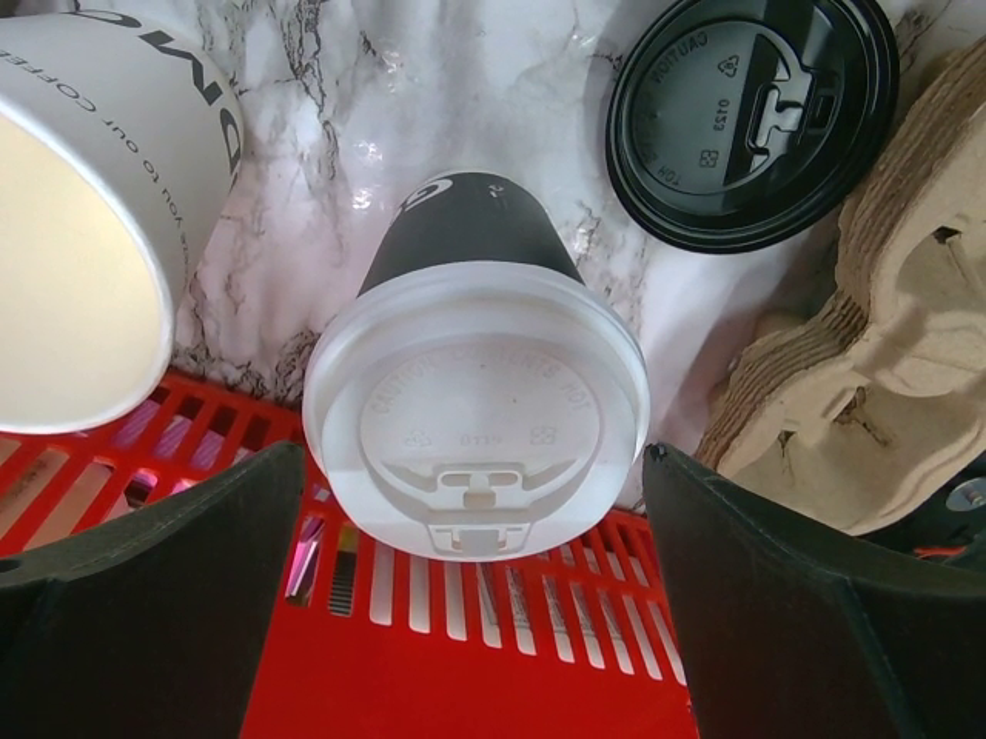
what is distance of the round black lid to the camera
8.2 in

Align with the brown cup carrier: left or right?
right

How far from the tips of my gripper is the red plastic basket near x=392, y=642?
3.9 in

How far is the brown cup carrier beyond where the jaws currently end, along the gripper axis?
3.4 in

